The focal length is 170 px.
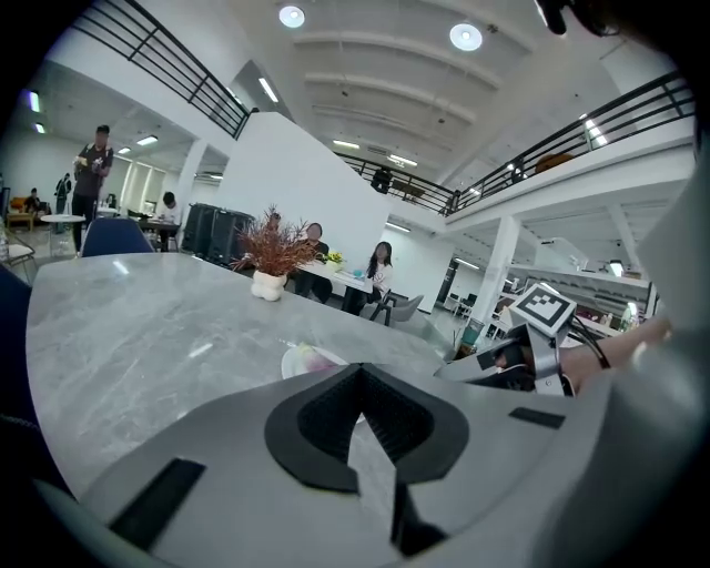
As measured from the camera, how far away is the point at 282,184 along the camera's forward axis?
2891 mm

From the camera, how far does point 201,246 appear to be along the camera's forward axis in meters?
2.515

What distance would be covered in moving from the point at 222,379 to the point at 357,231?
3.103 m

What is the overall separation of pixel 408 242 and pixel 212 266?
5588mm

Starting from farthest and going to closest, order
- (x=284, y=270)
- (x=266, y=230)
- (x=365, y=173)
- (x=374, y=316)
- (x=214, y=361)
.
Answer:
(x=365, y=173) > (x=374, y=316) > (x=284, y=270) > (x=266, y=230) > (x=214, y=361)

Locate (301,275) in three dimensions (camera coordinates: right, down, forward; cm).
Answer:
(-52.1, -7.0, 152.9)

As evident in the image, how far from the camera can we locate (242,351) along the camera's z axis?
0.256 meters

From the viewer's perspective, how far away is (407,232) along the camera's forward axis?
5419 mm

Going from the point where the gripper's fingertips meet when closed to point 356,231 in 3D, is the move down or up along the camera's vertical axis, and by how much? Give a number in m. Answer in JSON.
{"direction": "up", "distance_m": 1.029}

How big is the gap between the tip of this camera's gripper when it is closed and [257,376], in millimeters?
217

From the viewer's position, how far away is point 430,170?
611.6cm

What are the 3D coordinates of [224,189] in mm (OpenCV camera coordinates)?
(-2950, -2107, 2887)

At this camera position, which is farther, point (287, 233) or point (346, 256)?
point (346, 256)

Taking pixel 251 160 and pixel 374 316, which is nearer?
pixel 374 316

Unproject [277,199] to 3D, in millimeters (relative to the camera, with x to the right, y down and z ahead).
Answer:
(-1545, -1652, 2917)

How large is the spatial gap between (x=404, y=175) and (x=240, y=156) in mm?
4612

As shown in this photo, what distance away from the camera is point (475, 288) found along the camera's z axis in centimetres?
592.5

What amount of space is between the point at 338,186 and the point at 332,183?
0.147 m

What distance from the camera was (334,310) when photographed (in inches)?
24.10

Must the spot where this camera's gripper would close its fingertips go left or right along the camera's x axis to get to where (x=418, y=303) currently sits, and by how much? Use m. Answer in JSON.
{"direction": "right", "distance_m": 0.598}

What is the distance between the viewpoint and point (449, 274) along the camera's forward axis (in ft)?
19.595

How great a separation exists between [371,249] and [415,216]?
2.122 m

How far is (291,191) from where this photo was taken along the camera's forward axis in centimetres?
290.8

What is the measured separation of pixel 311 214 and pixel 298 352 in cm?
311.1

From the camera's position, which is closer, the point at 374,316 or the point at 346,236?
the point at 374,316

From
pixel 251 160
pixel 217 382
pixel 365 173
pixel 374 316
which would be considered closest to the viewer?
pixel 217 382

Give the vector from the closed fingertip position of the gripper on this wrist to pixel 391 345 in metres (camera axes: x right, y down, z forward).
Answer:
(0.095, 0.135, 0.371)
